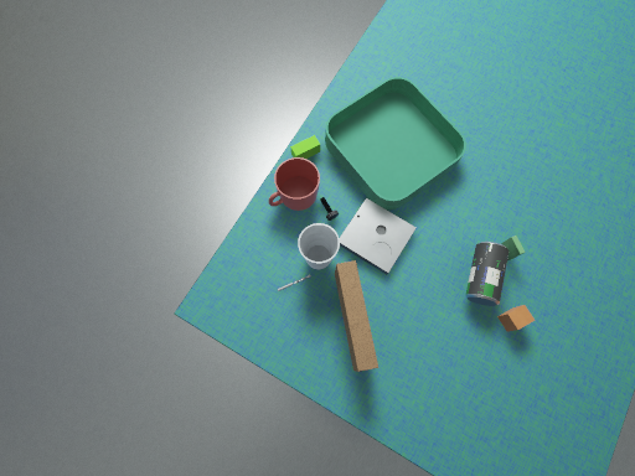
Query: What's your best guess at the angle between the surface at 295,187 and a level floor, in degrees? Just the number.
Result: 0
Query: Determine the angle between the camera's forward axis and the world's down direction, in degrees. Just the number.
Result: 17
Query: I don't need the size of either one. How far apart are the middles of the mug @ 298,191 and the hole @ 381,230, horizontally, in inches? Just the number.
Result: 8.1
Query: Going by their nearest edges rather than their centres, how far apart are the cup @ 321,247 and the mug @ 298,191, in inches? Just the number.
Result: 2.8
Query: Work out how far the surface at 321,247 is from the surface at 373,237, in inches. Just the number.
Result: 4.6
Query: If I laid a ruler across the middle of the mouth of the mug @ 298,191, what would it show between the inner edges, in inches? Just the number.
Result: 3.6
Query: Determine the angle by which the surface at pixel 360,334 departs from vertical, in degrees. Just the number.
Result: 90
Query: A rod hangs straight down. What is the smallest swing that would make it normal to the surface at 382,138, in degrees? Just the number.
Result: 0
